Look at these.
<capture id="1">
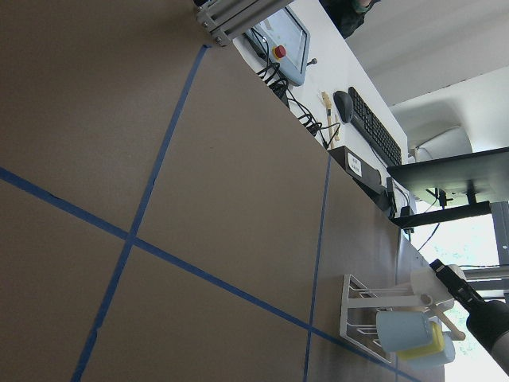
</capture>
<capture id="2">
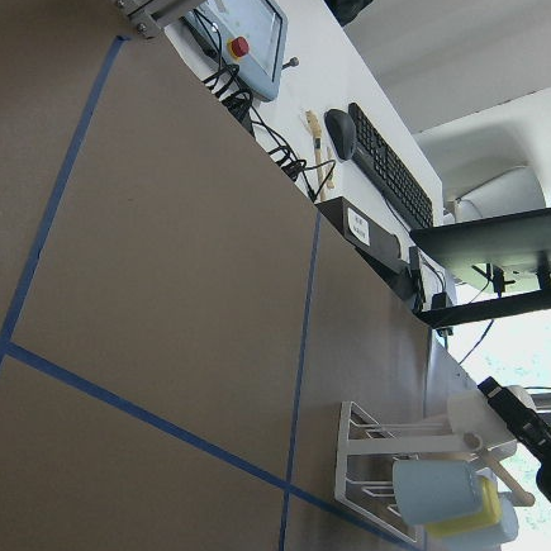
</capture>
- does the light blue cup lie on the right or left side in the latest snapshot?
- Right.
